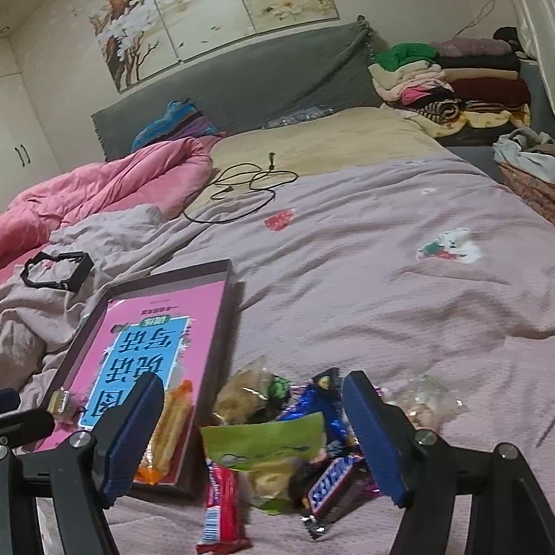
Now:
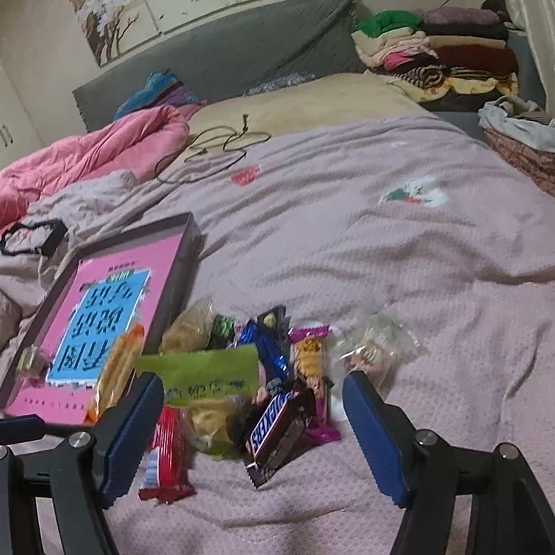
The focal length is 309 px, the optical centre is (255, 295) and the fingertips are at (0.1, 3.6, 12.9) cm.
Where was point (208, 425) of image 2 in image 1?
[272, 486]
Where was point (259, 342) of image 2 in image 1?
[319, 407]
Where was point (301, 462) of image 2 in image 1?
[358, 515]
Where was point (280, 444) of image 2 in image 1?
[340, 501]
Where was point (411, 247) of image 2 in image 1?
[452, 307]
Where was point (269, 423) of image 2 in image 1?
[332, 483]
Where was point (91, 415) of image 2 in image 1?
[144, 473]
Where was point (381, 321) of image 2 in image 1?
[431, 385]
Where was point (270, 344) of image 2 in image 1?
[328, 407]
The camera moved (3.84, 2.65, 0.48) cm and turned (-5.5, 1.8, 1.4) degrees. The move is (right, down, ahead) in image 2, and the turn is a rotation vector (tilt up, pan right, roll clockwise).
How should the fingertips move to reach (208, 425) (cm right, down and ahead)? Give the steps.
Match in image 1: (272, 486)
Lens distortion: too large to triangulate
Estimated depth ~ 18.7 cm
Right of the camera ~ -3.0 cm
Down from the camera ~ 8.5 cm
Offset = (right, down, depth) - fingertips = (-3.0, 8.5, 18.7) - (0.1, 3.6, 12.9) = (-3.1, 4.9, 5.8) cm
If I closed now, would that point be between the fingertips? no
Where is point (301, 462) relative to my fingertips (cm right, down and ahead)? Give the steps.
Match in image 1: (358, 515)
Lens distortion: too large to triangulate
Estimated depth ~ 17.4 cm
Right of the camera ~ 2.9 cm
Down from the camera ~ 10.6 cm
Offset = (right, down, depth) - fingertips = (2.9, 10.6, 17.4) - (0.1, 3.6, 12.9) = (2.8, 7.0, 4.5) cm
If I closed now, would that point be between the fingertips? no
